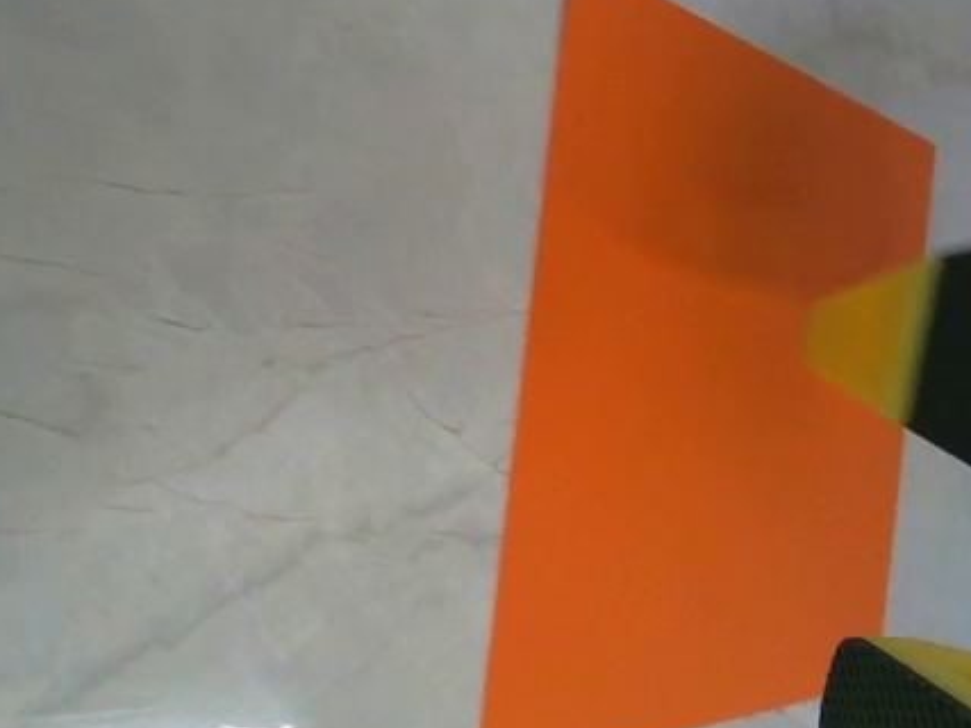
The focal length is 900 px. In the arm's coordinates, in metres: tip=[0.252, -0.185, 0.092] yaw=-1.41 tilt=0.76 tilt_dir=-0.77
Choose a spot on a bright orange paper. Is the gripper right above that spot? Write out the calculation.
Bright orange paper: at (699, 526)
Going straight down, the gripper lands at: (111, 543)
Gap right in the image ≈ 0.168 m
Gap up in the image ≈ -0.020 m
Image right, in the arm's axes = (cos(yaw), sin(yaw)) = (cos(-1.41), sin(-1.41)) = (0.160, -0.987)
Image up, in the arm's axes = (-sin(yaw), cos(yaw)) = (0.987, 0.160)
Move = gap right · image right + gap up · image up = 0.168 · (0.160, -0.987) + (-0.020) · (0.987, 0.160) = (0.007, -0.169) m
New position = tip + move = (0.252, -0.185) + (0.007, -0.169) = (0.259, -0.354) m
Distance to move = √(0.007² + (-0.169)²) = 0.169 m
Lined up (within 0.02 m)? 0.169 ≥ 0.02, so no
